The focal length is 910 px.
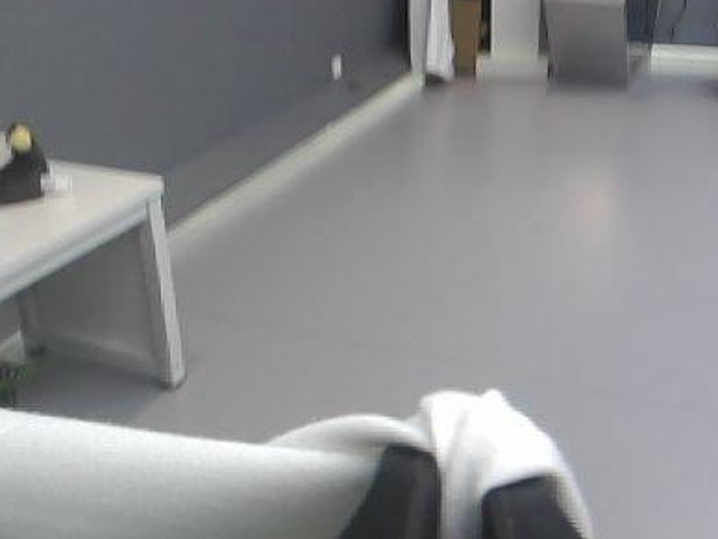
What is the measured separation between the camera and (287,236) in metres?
3.428

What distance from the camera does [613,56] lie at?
4952 millimetres

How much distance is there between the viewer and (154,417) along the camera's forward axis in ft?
7.995

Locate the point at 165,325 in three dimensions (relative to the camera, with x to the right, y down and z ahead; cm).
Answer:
(-52.0, 15.0, 253.6)

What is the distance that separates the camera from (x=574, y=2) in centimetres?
484.3

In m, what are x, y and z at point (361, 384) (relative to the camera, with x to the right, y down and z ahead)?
(0.008, 0.315, 2.513)

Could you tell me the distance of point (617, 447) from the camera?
7.197 ft

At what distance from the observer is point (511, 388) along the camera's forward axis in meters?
2.450

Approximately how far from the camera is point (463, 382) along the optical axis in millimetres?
2492

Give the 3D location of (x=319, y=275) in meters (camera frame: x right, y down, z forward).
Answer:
(-0.134, 0.019, 3.126)

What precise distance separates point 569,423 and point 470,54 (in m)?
3.573

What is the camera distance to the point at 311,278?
3114 millimetres

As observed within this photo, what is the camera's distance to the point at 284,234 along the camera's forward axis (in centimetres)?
344.7
